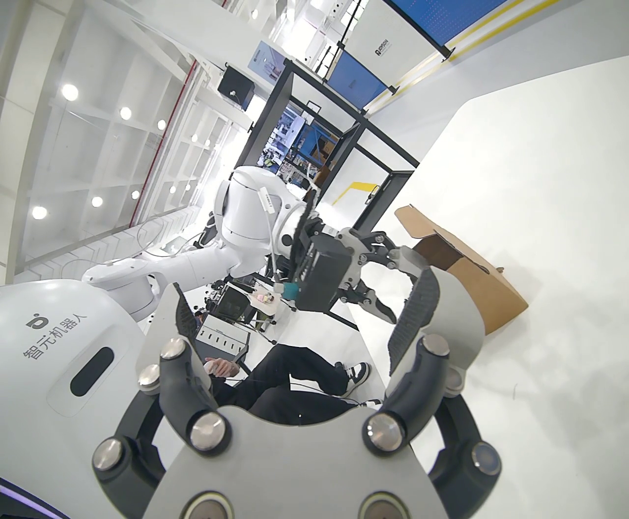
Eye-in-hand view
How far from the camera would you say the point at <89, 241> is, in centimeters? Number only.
392

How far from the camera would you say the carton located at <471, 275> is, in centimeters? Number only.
25

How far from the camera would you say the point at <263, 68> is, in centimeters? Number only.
373

